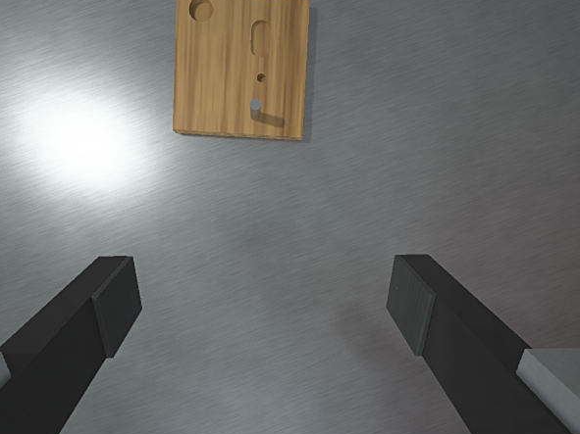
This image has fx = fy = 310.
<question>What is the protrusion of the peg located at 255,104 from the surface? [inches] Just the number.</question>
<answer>1.0</answer>
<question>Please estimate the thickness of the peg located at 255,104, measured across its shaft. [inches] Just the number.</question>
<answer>0.3</answer>
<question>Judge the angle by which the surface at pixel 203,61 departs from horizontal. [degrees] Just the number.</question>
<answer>0</answer>
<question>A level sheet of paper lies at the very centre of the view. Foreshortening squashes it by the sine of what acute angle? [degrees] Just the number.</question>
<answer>83</answer>
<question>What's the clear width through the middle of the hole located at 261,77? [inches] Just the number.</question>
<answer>0.3</answer>
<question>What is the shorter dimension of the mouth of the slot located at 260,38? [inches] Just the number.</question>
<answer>0.6</answer>
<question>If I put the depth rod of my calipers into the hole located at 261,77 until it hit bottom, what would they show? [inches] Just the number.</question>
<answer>0.2</answer>
